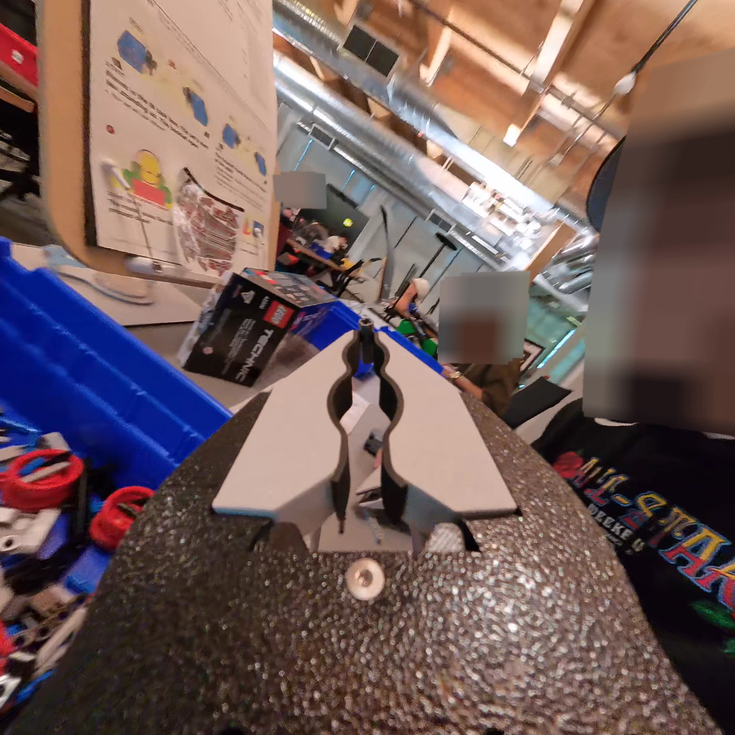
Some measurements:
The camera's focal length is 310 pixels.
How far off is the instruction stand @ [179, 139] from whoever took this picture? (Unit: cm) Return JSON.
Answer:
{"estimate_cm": 33.7}
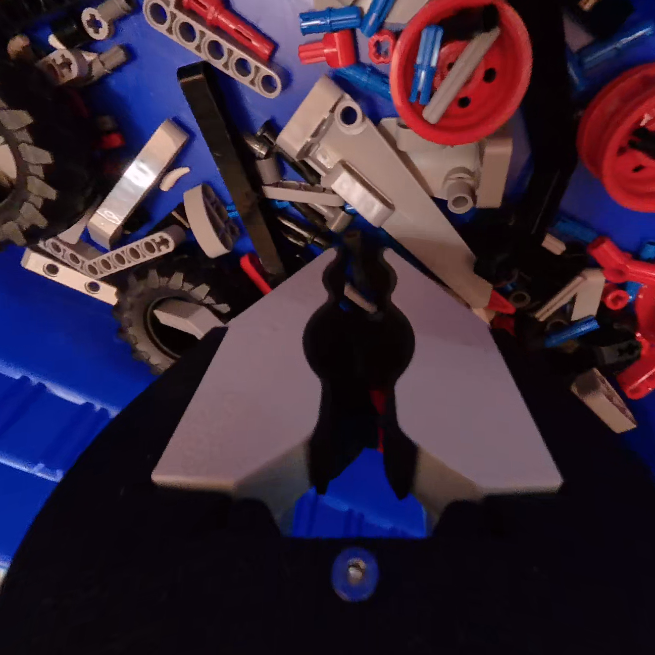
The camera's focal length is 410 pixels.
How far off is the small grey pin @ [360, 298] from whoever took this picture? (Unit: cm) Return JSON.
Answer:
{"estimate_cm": 14.7}
